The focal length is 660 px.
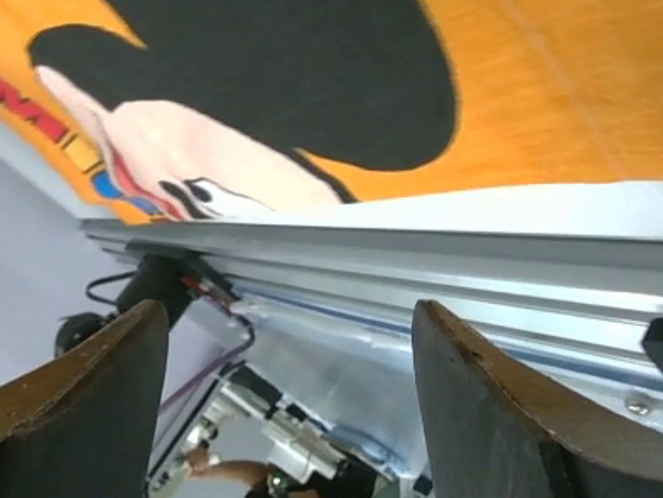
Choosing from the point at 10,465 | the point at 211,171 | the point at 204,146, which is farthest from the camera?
the point at 211,171

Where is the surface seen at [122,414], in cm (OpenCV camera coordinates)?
(-3.4, 2.7, 10.8)

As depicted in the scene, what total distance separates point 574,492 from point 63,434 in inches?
2.32

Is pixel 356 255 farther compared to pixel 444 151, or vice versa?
pixel 356 255

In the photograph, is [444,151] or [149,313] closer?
[149,313]

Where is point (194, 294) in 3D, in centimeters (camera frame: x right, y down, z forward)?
(-13.5, 4.4, 64.9)

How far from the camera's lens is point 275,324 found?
63.2cm

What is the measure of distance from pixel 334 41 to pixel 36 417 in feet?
0.461

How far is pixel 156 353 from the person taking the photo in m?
0.134

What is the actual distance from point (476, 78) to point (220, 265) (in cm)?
43.3

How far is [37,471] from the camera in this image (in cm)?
7.4

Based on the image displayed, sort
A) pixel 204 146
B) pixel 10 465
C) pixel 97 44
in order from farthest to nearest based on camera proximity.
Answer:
pixel 204 146, pixel 97 44, pixel 10 465

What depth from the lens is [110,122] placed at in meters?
0.383

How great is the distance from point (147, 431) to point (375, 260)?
22.4cm

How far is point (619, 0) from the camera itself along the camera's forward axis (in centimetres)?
12.6

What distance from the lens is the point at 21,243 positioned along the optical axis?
2.838ft

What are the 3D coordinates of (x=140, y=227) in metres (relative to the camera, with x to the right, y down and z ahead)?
(-0.192, -0.022, 0.656)

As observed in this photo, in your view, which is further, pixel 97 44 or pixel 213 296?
pixel 213 296

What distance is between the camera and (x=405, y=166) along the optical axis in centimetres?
22.9

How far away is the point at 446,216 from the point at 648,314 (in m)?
0.077

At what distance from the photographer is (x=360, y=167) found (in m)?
0.250

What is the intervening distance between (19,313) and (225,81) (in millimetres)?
742

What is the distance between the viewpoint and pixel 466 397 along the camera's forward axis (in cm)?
10.5
